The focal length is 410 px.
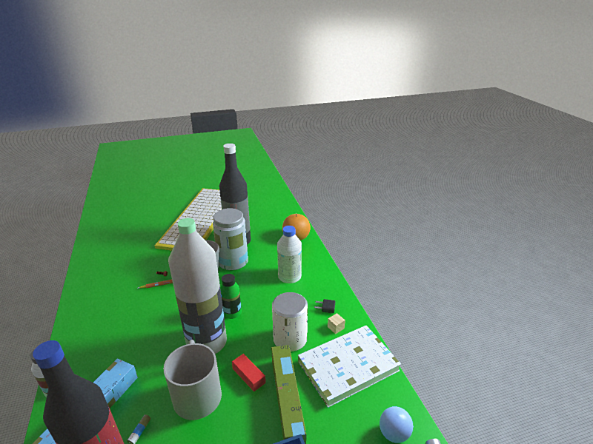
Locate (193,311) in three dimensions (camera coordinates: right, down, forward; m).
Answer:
(-0.200, 0.175, 0.797)

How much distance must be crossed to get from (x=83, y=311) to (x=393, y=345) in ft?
4.875

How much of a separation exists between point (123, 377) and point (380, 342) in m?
0.519

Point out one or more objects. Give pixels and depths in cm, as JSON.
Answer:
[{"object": "battery", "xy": [138, 429], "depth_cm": 72.0}, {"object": "bottle", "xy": [230, 297], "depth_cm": 92.4}]

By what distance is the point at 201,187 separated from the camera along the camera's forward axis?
59.58 inches

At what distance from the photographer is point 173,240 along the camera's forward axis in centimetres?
120.5

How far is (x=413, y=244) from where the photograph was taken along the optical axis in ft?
8.953

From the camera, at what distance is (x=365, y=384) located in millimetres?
801

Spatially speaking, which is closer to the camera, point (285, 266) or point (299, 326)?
point (299, 326)

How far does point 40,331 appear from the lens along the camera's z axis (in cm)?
209.0

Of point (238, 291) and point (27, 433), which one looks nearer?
point (27, 433)

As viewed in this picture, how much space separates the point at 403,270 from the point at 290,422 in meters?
1.921

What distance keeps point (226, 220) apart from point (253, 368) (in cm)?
38.2

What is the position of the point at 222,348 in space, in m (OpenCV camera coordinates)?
(-0.159, 0.275, 0.886)

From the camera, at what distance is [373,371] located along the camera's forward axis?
81.2 cm

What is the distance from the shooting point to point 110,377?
783 millimetres

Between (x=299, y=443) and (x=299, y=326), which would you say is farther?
(x=299, y=326)

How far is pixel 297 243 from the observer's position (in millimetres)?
1020
